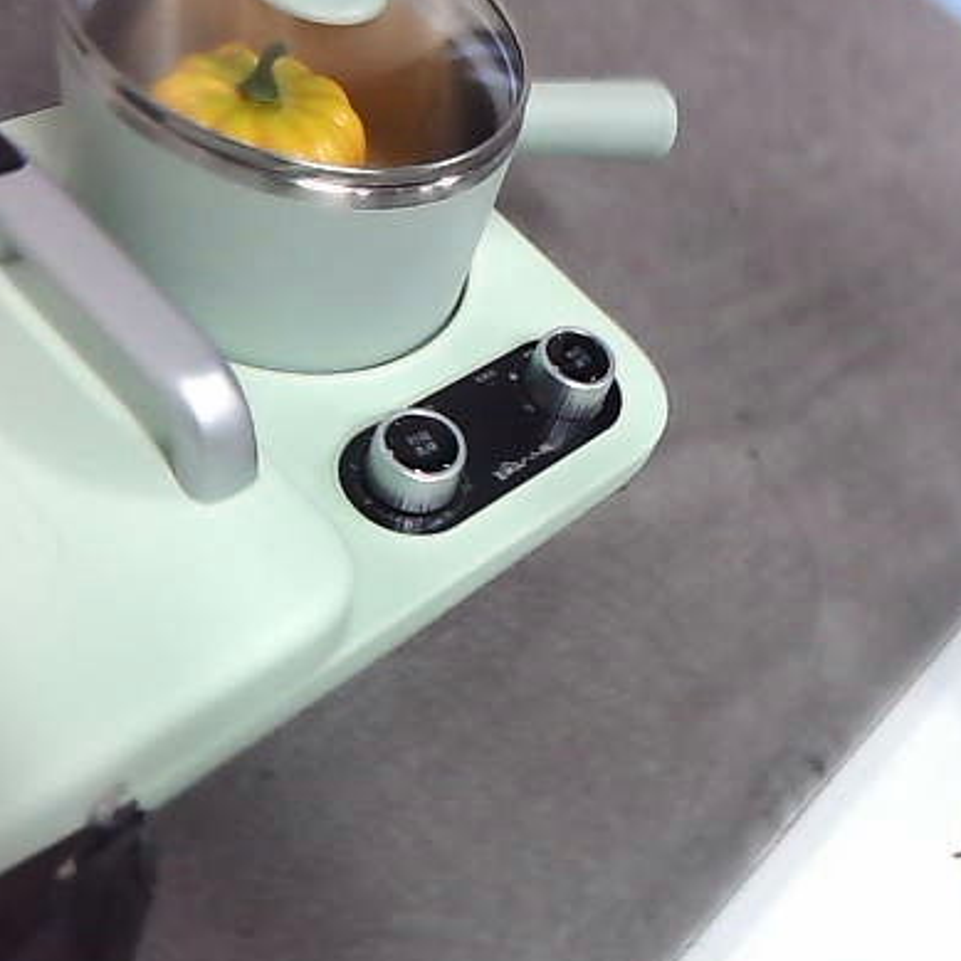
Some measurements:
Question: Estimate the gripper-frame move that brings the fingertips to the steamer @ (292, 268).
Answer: left 91 millimetres, up 33 millimetres and forward 272 millimetres

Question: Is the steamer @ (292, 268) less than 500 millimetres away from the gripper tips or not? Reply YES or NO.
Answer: YES

